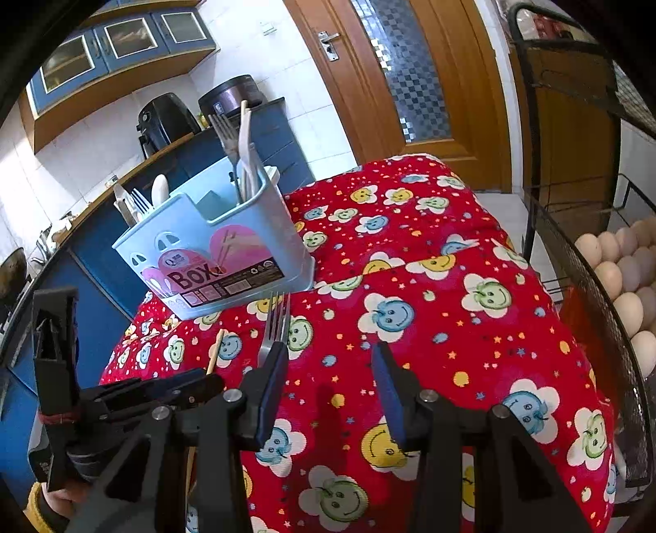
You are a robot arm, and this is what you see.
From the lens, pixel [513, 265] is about 0.155 m away.
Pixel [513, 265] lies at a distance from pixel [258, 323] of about 0.220 m.
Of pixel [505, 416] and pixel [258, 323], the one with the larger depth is pixel [258, 323].
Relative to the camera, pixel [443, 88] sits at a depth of 0.816 m.
